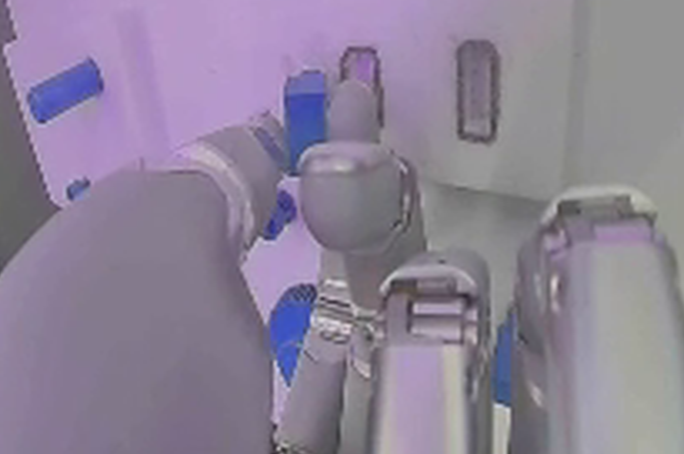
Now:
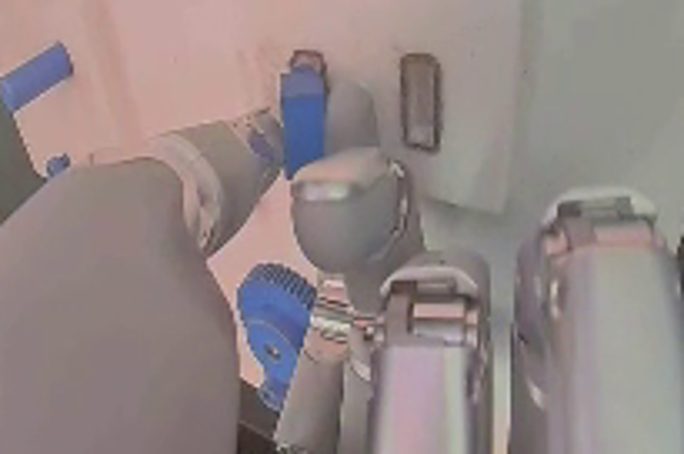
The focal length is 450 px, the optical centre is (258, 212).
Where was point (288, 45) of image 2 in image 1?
[339, 43]
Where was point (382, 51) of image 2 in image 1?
[437, 42]
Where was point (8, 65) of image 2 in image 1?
[30, 84]
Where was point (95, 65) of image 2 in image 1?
[126, 78]
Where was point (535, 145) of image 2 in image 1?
[585, 130]
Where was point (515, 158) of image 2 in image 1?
[566, 146]
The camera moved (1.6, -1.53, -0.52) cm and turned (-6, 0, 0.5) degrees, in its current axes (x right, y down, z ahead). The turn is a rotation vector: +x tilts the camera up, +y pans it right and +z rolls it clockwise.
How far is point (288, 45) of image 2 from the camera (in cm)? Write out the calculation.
Match in image 1: (339, 43)
Lens distortion: too large to triangulate
Depth ≈ 13.8 cm
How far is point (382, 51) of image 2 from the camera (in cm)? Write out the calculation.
Match in image 1: (437, 42)
Lens distortion: too large to triangulate
Depth ≈ 11.8 cm
